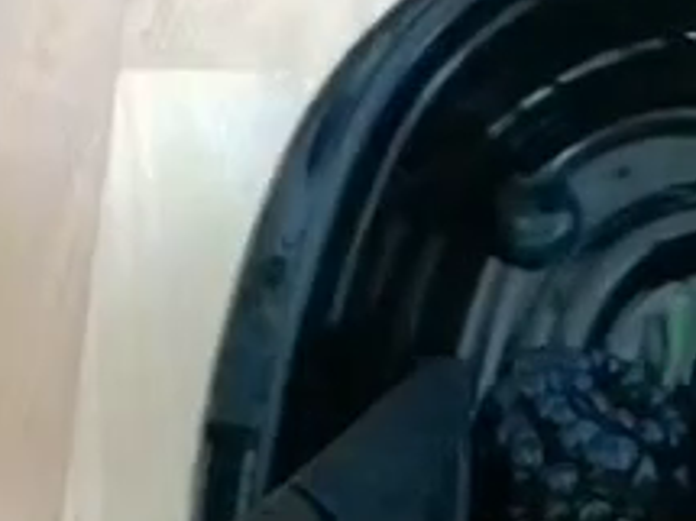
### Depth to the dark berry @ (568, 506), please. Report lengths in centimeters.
The dark berry @ (568, 506) sits about 9.8 centimeters away.

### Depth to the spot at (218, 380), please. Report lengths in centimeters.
The spot at (218, 380) sits about 13.6 centimeters away.

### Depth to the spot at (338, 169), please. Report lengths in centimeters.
The spot at (338, 169) sits about 13.9 centimeters away.

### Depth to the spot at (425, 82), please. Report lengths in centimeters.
The spot at (425, 82) sits about 14.0 centimeters away.

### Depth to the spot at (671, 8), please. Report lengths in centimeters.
The spot at (671, 8) sits about 14.5 centimeters away.

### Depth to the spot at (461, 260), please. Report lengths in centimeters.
The spot at (461, 260) sits about 16.4 centimeters away.

